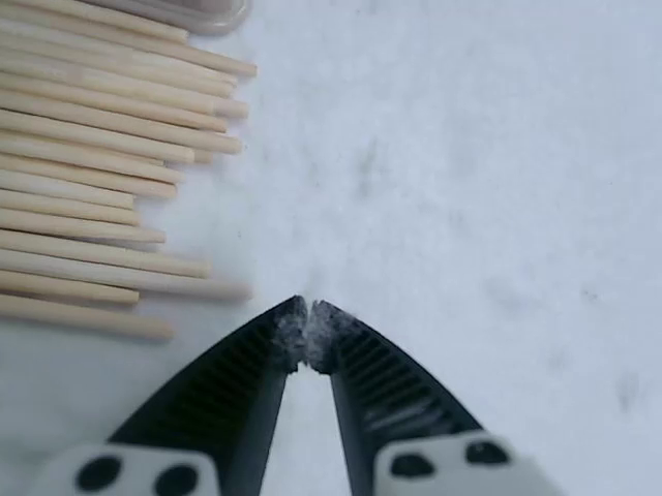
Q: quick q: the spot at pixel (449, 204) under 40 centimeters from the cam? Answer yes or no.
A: yes
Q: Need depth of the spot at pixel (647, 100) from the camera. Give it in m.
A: about 0.237 meters
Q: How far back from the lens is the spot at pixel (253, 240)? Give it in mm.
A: about 164 millimeters
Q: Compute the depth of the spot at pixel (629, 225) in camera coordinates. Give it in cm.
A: about 21.4 centimeters
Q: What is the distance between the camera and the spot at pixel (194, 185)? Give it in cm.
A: about 16.2 centimeters
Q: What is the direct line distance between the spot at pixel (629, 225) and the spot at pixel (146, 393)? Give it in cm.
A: about 21.1 centimeters
